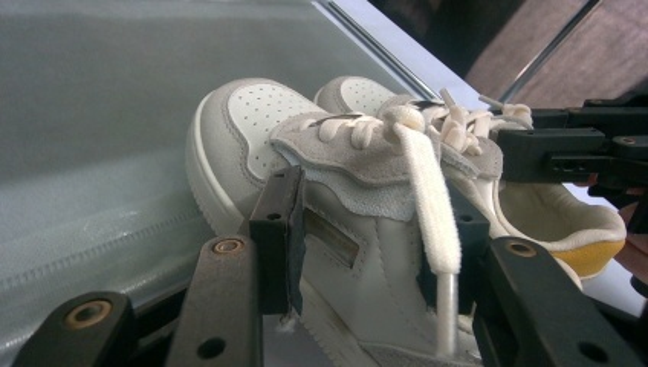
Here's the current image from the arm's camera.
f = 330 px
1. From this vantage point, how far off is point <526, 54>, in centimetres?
103.7 cm
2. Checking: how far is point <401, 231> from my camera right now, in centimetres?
8.2 cm
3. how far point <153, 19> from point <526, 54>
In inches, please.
44.5 in
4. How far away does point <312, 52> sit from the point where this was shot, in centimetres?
32.1 cm
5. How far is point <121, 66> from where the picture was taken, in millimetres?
217 mm
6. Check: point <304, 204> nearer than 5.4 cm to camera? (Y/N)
N
